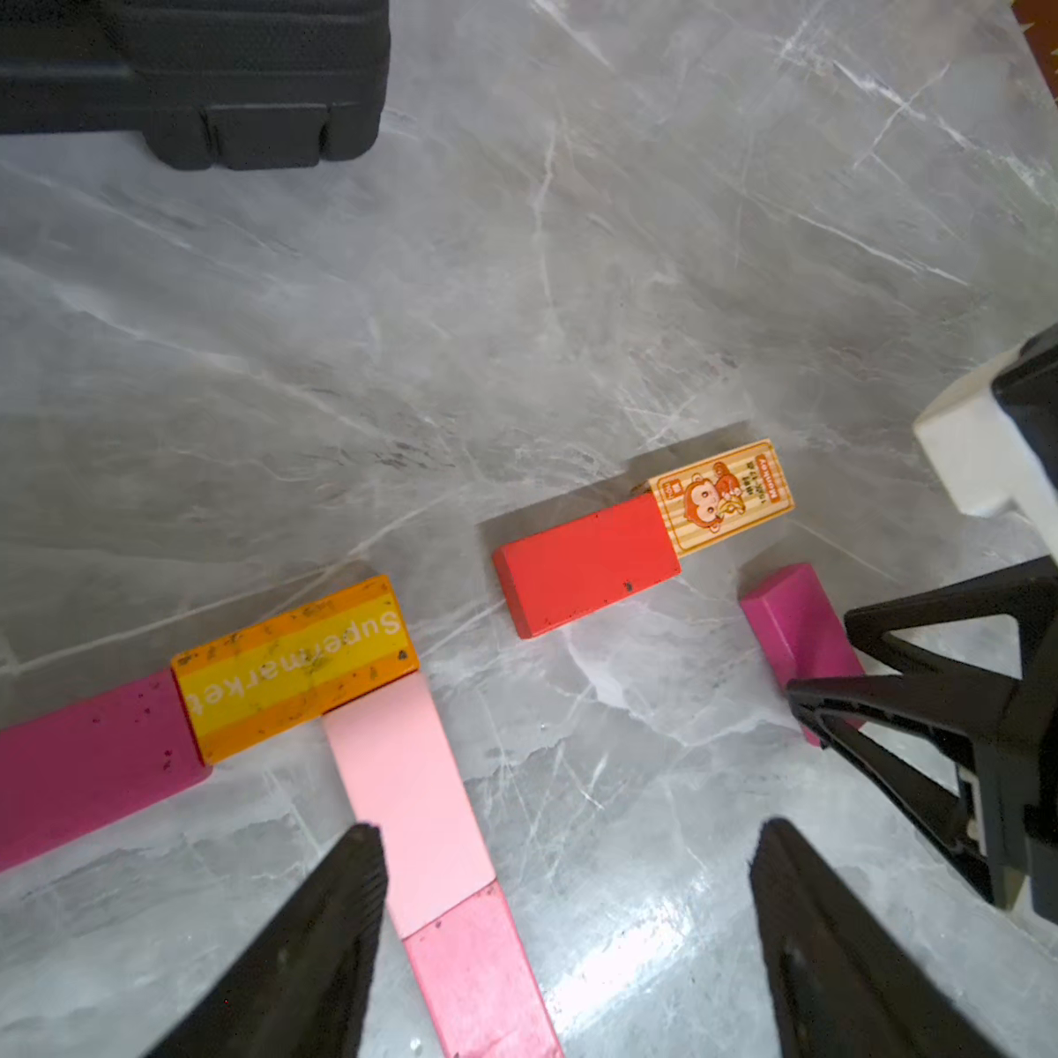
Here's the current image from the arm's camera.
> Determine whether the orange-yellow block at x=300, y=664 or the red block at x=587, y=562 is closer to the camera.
orange-yellow block
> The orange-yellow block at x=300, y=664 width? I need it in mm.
28
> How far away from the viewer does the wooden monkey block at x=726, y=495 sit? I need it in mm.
224
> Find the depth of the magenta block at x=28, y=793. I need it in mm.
137
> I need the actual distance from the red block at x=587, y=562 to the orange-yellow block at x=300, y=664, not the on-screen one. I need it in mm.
91
